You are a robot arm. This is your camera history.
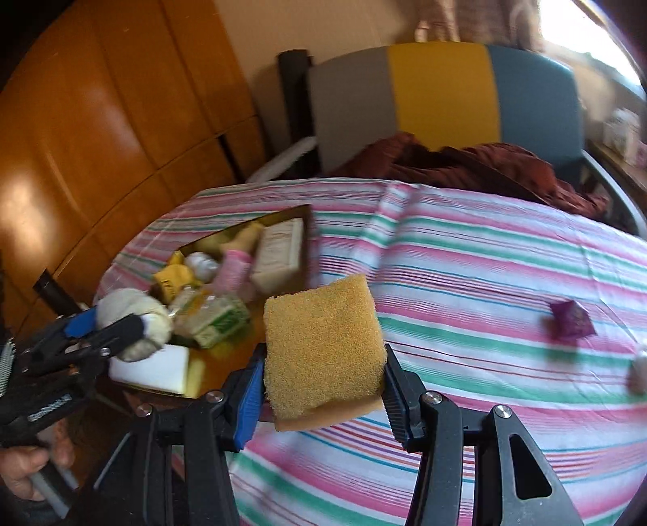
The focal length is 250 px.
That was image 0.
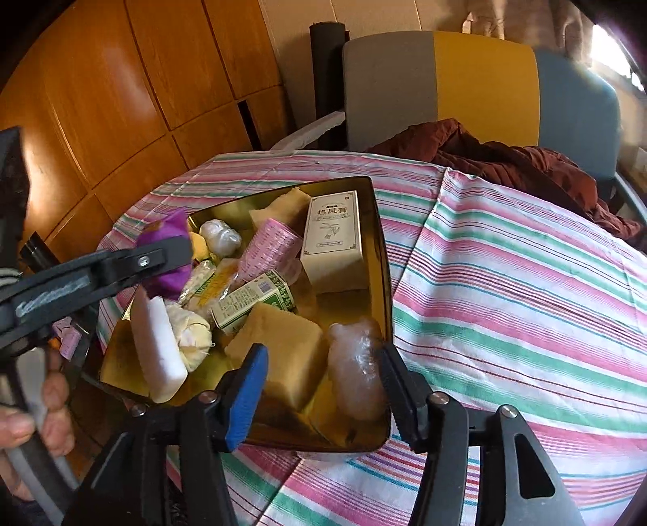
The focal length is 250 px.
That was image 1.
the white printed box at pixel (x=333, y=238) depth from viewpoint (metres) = 0.212
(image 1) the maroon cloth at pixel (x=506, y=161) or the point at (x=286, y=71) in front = maroon cloth at pixel (x=506, y=161)
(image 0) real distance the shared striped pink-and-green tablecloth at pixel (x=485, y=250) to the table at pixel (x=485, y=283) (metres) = 0.059
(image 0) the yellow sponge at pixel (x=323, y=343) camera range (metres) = 0.104
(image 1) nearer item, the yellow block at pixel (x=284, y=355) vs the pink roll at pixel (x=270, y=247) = yellow block
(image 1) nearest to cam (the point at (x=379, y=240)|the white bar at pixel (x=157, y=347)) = white bar at pixel (x=157, y=347)
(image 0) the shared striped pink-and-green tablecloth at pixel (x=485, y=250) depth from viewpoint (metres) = 0.271
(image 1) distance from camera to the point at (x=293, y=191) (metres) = 0.281
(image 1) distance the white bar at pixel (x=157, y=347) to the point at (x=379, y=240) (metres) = 0.198
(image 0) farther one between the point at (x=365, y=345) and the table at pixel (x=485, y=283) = table at pixel (x=485, y=283)
